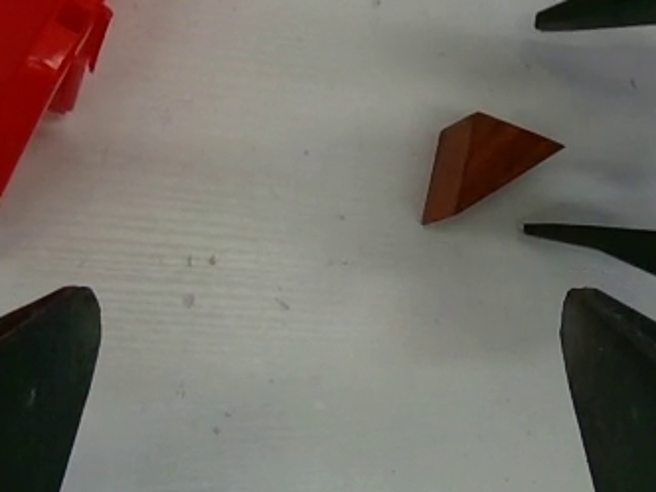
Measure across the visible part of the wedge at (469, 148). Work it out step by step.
Physical span ≈ 3.1 cm
Endpoints: (454, 124), (495, 190)
Span in pixels = √((495 - 454)² + (190 - 124)²) = 78 px
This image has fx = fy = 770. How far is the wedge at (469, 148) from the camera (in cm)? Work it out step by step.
Depth = focal length × physical span / span in pixels = 770 × 3.1 / 78 = 30.6 cm
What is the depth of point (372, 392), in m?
0.29
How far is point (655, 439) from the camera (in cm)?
10.4
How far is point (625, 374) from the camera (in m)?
0.12
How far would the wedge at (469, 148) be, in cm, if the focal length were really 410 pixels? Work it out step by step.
Depth = focal length × physical span / span in pixels = 410 × 3.1 / 78 = 16.3 cm
